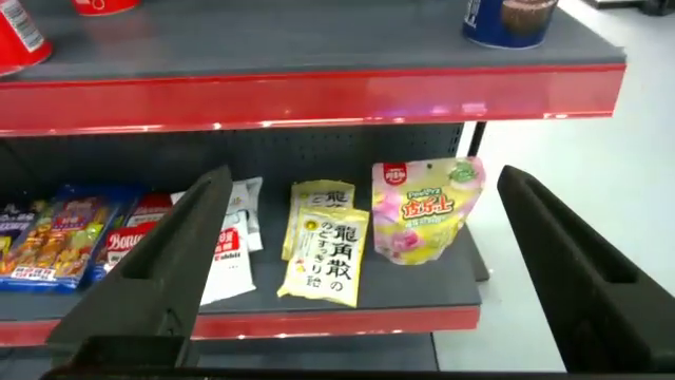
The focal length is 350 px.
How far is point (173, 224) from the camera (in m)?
0.095
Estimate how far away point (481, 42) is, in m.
0.280
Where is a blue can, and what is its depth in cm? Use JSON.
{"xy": [504, 22], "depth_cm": 26.2}
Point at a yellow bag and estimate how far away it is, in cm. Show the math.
Position in the image: (324, 264)
Edge pixels: (293, 249), (361, 259)
Apparent size = sqrt((361 - 293)^2 + (259 - 249)^2) = 69 px
True size: about 12.2 cm
Distance = focal length * true size / apparent size = 350 * 12.2 / 69 = 61.9 cm
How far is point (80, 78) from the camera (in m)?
0.254
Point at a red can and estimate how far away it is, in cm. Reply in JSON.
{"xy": [24, 45], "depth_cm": 24.5}
